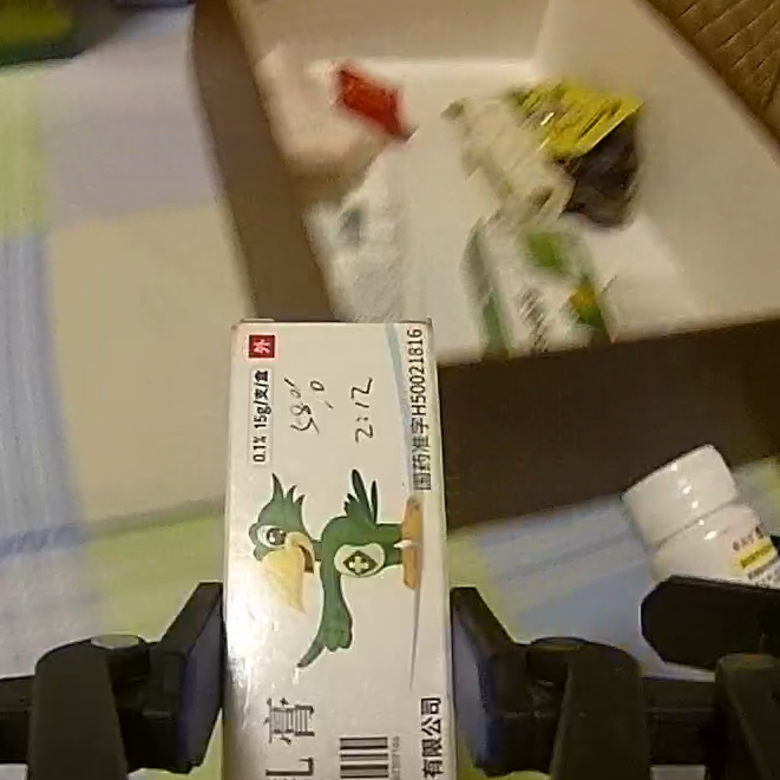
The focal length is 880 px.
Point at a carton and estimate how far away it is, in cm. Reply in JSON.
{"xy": [341, 744], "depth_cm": 13.4}
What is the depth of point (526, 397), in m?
0.276
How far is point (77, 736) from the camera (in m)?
0.079
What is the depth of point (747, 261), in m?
0.411
